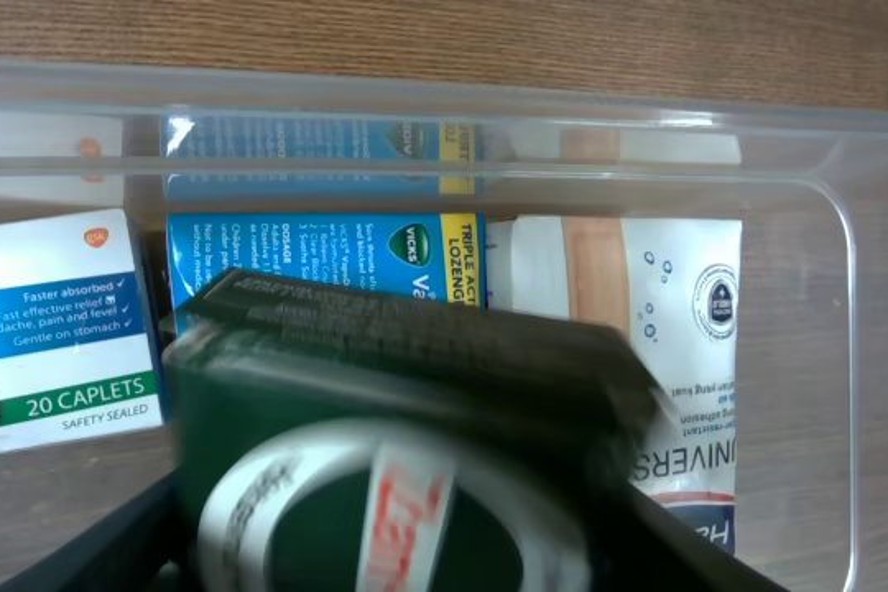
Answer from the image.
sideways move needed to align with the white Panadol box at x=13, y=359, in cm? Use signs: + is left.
7.9
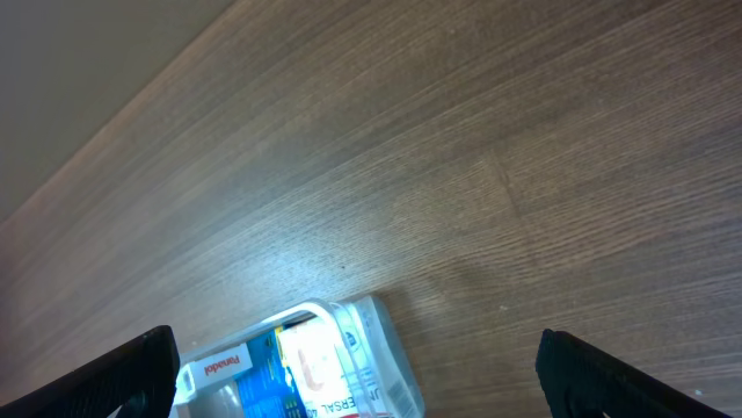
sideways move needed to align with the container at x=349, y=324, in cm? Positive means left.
1.5
